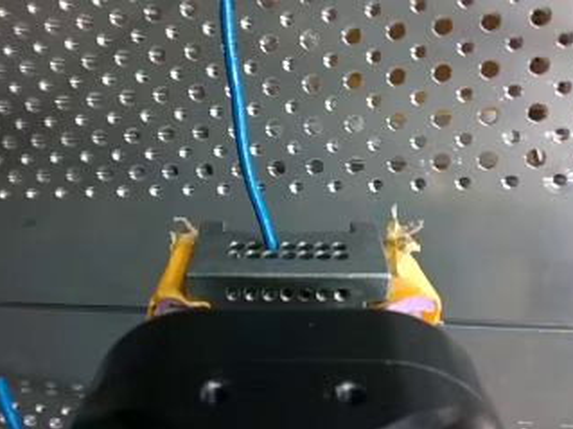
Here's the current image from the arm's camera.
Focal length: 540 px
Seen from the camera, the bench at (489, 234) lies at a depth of 10 in.
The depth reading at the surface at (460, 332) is 10 in.
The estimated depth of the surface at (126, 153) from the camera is 12 in.
